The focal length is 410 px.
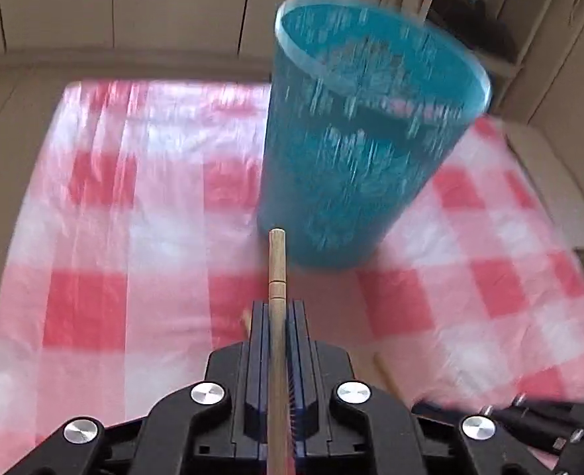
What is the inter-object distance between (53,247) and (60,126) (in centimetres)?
12.7

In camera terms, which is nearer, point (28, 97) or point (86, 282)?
point (86, 282)

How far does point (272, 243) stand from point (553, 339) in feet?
0.985

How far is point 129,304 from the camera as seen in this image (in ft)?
0.813

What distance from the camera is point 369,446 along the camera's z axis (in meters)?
0.064

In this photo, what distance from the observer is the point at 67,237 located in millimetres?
259

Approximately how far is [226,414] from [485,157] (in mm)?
452

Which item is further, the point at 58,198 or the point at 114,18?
the point at 114,18

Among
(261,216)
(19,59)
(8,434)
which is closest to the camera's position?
(8,434)

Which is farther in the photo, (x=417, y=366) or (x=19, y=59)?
(x=19, y=59)

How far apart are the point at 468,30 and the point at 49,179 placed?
1.036m

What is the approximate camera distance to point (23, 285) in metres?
0.228

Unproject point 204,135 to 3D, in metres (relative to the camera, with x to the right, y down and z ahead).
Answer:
(-0.079, -0.092, 0.356)

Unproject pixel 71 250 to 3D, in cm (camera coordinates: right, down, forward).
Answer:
(-15.3, 1.1, 25.5)

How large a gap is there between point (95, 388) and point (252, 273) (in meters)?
0.134

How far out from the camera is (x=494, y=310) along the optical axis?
0.311 m

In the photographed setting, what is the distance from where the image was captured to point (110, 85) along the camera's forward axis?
14.30 inches

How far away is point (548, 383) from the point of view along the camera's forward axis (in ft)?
0.897

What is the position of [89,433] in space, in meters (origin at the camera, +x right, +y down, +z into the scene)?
(-0.036, 0.036, 0.061)

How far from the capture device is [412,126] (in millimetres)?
177

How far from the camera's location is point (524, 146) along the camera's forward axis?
2.665ft

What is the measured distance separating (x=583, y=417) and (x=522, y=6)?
43.73 inches

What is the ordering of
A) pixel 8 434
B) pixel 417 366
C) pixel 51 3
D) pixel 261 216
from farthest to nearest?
pixel 51 3, pixel 261 216, pixel 417 366, pixel 8 434
